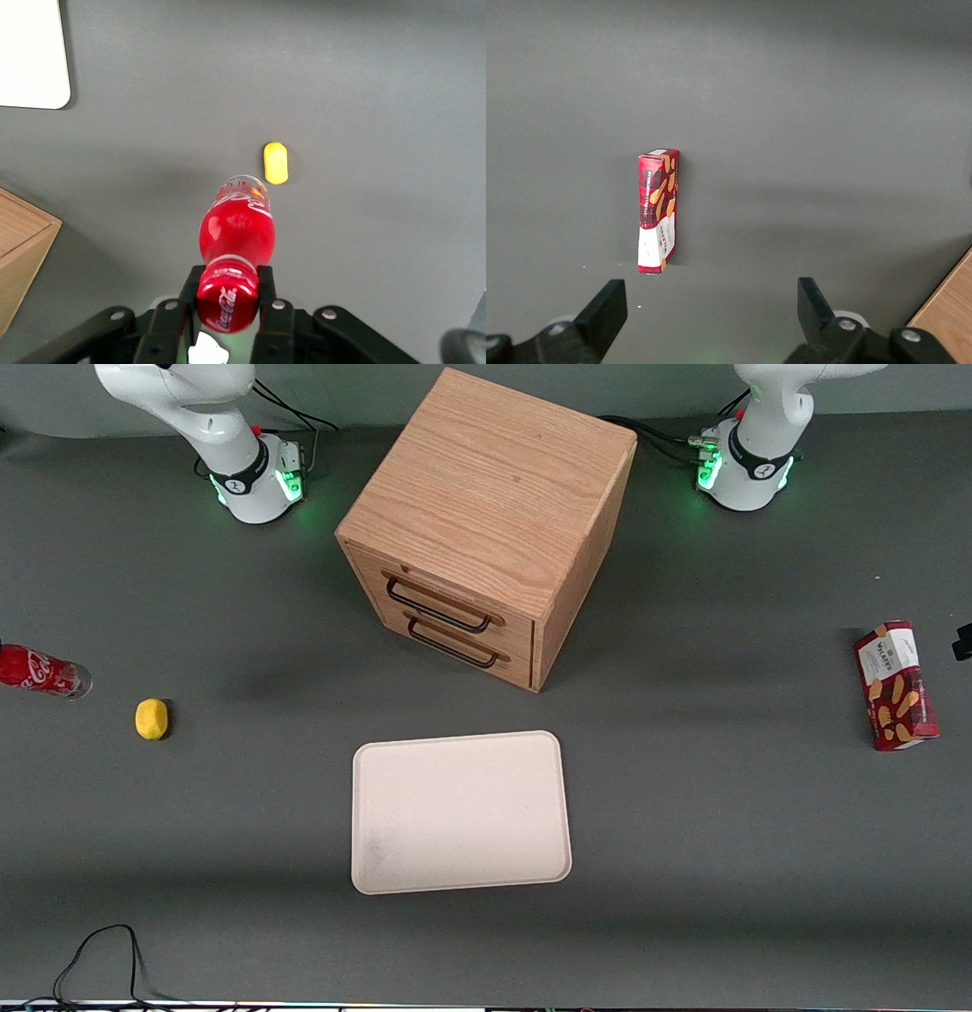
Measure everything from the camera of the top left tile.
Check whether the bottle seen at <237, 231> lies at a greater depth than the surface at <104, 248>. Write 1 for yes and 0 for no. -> 0
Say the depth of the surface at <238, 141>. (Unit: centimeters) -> 56.6 cm
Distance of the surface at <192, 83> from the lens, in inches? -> 20.9 in
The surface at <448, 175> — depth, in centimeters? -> 58.9 cm
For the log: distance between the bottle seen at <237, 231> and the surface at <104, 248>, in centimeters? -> 58.6 cm
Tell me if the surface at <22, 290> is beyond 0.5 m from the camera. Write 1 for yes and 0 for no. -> 1
